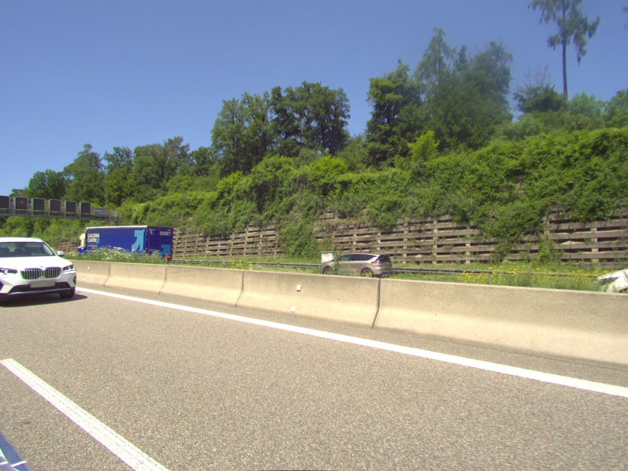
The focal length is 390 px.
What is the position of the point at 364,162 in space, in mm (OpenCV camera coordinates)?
(8666, -12360, 68411)

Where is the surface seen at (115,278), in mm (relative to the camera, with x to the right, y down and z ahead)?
(-6635, 1412, 12811)

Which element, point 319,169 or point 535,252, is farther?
point 319,169

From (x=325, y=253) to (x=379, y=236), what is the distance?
505 cm

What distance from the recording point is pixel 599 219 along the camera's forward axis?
23891mm

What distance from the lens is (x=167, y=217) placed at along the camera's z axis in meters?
54.5

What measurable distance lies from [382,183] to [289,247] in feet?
36.1

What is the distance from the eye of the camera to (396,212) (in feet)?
106

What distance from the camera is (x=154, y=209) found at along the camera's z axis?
5694cm

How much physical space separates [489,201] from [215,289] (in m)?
23.8

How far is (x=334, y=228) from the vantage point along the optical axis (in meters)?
35.9

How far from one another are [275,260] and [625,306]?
33737 millimetres

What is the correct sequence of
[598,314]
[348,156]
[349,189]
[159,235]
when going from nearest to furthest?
[598,314]
[159,235]
[349,189]
[348,156]

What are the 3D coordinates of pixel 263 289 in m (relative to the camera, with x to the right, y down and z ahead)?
(-1.07, 1.11, 8.31)

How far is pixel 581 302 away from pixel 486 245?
79.4 ft

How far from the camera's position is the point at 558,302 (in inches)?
198

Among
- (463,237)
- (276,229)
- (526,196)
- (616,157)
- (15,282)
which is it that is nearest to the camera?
(15,282)

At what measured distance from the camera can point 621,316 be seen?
4.65 m

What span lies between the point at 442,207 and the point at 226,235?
2538cm

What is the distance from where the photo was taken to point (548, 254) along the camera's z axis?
2493 cm

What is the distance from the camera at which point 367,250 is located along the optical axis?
33.5 metres

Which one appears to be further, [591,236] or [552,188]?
[552,188]

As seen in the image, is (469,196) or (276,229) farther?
(276,229)
